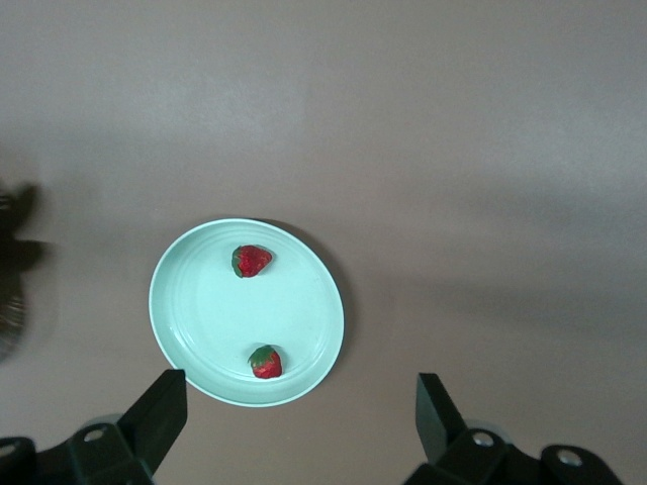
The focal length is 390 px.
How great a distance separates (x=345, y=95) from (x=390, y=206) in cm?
10.8

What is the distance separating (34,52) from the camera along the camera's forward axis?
0.38 metres

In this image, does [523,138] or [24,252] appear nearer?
[523,138]

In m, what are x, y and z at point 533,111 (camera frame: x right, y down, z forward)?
(0.176, -0.115, 0.331)

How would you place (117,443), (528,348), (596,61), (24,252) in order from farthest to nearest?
(24,252) > (528,348) > (596,61) > (117,443)

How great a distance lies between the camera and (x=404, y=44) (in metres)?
0.33

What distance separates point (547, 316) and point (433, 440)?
30.1cm

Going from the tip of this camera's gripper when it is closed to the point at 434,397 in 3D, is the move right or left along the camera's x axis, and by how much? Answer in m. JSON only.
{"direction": "right", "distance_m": 0.046}

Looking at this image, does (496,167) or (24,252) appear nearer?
(496,167)

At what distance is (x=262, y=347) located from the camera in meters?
0.41

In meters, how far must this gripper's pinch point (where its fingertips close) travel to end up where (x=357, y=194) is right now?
0.23

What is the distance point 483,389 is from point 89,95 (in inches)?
19.22

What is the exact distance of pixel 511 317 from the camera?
14.78 inches

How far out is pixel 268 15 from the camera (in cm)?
34.0

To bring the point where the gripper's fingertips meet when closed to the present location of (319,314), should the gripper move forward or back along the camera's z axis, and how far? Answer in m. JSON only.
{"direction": "forward", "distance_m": 0.230}

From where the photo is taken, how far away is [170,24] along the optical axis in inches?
13.88

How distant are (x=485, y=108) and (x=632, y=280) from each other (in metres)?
0.21

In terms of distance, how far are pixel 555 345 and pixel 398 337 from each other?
5.89 inches

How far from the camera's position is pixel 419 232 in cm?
36.9

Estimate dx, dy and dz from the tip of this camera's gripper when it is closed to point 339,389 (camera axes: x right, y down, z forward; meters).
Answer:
(0.024, 0.091, 0.254)

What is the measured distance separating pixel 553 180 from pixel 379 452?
1.081 ft

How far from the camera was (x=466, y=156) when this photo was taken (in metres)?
0.35

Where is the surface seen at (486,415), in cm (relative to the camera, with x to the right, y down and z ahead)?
(16.5, 17.4, 40.1)

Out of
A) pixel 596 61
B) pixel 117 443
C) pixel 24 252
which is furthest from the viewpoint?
pixel 24 252

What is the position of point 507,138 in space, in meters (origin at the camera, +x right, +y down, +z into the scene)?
(0.158, -0.094, 0.339)

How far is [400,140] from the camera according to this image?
351 mm

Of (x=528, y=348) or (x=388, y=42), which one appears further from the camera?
(x=528, y=348)
